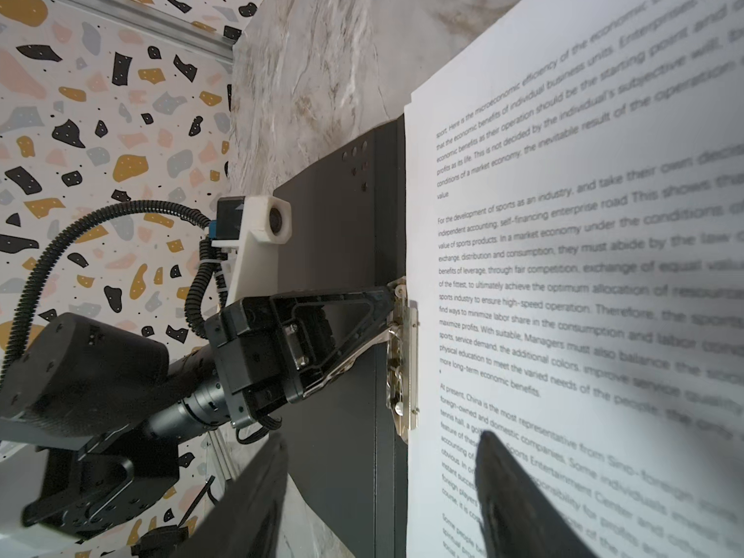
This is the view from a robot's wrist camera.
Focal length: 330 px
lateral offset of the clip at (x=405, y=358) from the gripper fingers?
17 mm right

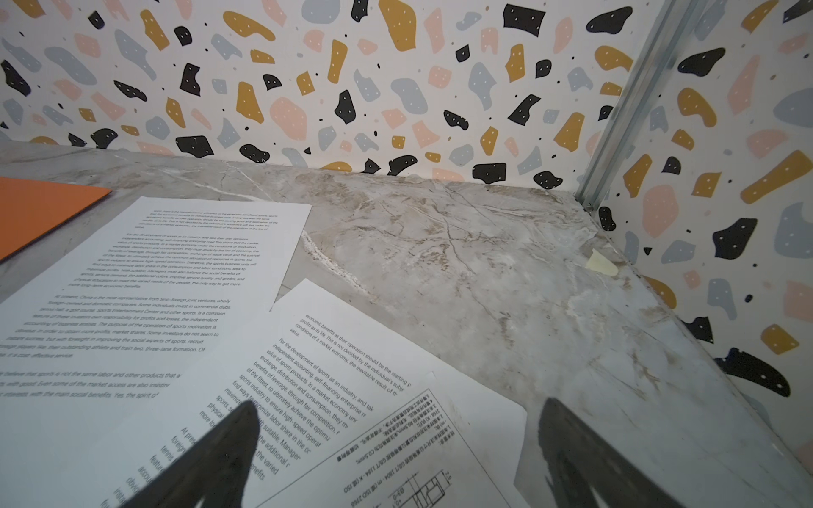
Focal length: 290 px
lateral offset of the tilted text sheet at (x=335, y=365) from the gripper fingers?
46 mm left

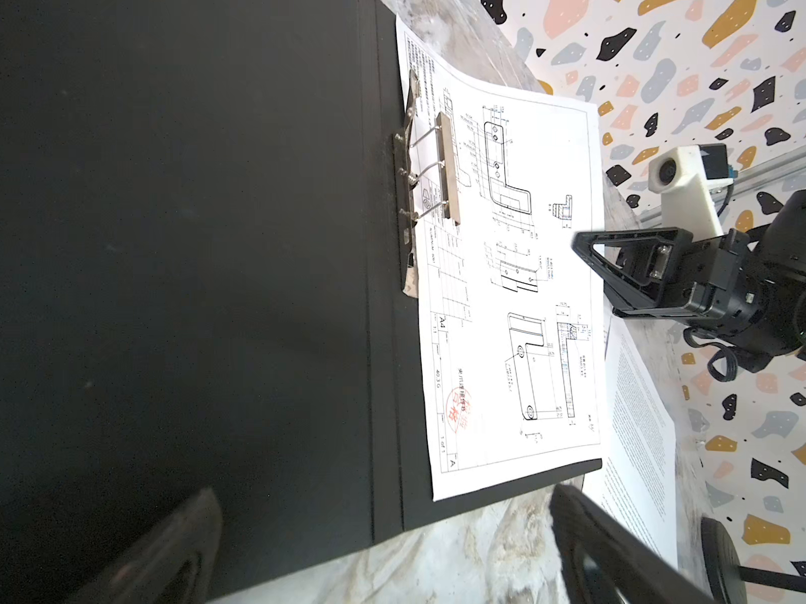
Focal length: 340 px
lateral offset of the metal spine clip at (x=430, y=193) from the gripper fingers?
32 mm right

